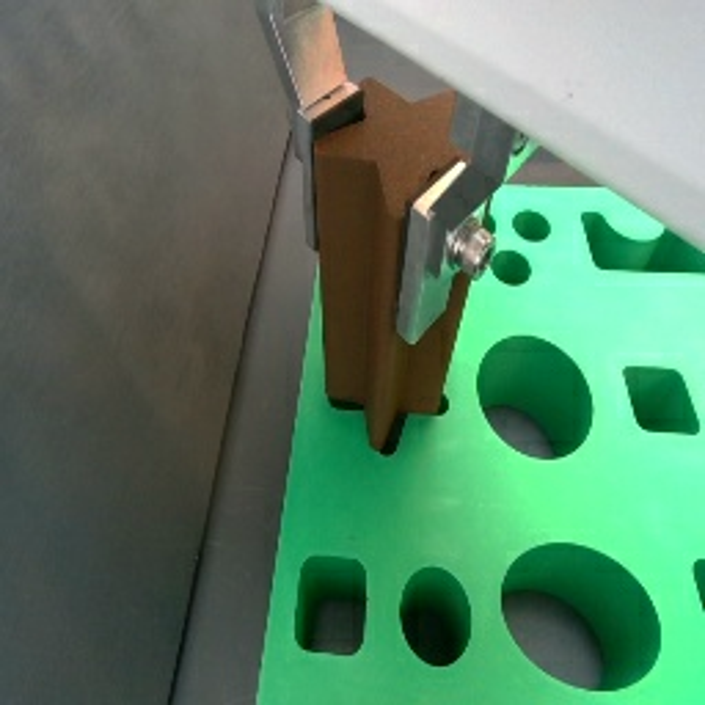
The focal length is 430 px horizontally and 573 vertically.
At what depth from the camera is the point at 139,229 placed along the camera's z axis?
25.1 centimetres

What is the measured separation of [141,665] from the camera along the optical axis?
0.620ft

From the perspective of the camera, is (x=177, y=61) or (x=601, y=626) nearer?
(x=601, y=626)

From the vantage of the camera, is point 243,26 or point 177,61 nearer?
point 177,61

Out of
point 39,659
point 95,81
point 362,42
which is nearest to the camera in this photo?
point 39,659

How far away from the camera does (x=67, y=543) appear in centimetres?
18.2

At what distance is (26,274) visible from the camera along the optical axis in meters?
0.201

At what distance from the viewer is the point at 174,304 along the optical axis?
10.05 inches

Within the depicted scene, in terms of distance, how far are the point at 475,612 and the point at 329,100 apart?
14.5cm

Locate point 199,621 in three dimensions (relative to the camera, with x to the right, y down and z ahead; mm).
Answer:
(-72, 99, 212)

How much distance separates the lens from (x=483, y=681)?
15.1cm

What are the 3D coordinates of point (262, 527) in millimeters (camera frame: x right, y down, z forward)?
(-44, 70, 233)

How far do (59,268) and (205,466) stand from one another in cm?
10.5

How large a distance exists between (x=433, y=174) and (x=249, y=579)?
17.4cm

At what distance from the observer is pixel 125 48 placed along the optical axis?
11.11 inches

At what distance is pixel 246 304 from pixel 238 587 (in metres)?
0.140

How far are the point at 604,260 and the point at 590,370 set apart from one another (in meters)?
0.086

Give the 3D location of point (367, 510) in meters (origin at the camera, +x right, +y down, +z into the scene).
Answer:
(0.010, 0.049, 0.182)

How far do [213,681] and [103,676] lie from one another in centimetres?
4.7

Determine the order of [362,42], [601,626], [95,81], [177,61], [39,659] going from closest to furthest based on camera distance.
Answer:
[39,659], [601,626], [95,81], [177,61], [362,42]

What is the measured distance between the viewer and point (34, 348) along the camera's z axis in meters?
0.194

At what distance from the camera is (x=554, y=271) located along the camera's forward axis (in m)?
0.238

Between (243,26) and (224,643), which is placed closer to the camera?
(224,643)
